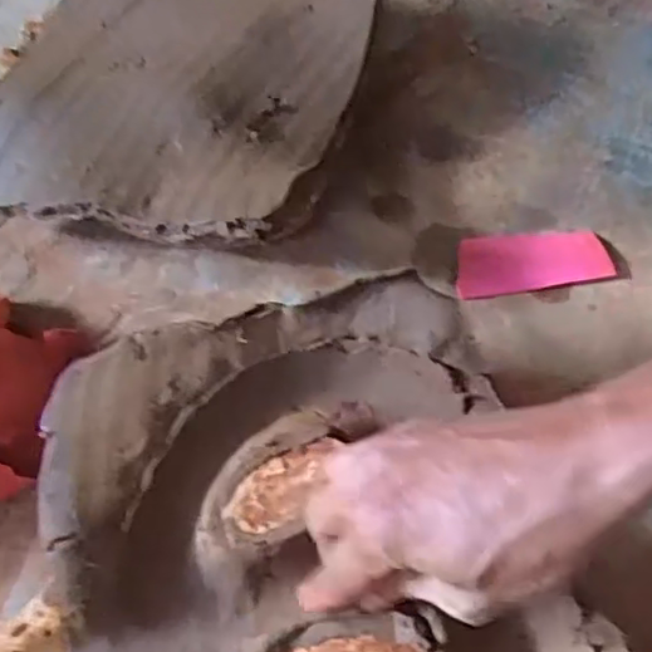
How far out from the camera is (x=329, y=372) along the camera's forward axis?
1.469 feet

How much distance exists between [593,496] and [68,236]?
409 millimetres

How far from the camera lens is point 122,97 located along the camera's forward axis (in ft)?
1.804

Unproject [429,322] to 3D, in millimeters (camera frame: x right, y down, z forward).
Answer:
(58, -2, 439)

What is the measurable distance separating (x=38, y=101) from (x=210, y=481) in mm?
304

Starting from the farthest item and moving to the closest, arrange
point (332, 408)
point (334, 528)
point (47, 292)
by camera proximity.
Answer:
point (47, 292) → point (332, 408) → point (334, 528)

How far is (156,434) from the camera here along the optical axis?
41.8 centimetres

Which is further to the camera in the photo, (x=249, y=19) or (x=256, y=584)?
(x=249, y=19)

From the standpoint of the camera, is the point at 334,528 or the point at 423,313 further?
the point at 423,313

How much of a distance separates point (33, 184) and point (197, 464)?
218mm

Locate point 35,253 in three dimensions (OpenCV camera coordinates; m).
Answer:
(-0.205, -0.052, 0.554)

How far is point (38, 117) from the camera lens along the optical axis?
0.534 meters

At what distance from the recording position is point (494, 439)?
0.315 meters

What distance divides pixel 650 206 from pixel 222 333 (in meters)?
0.351

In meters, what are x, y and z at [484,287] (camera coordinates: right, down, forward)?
(0.109, -0.027, 0.541)

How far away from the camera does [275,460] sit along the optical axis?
0.415m

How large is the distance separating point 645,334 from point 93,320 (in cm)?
37.2

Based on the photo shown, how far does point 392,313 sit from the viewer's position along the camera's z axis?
44.1 cm

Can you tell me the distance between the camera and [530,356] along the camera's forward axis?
1.696ft

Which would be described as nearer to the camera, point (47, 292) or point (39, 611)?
point (39, 611)

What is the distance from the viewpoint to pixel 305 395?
44.8 centimetres

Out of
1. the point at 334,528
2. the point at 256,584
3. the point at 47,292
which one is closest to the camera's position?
the point at 334,528

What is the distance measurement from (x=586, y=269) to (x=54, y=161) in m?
0.370
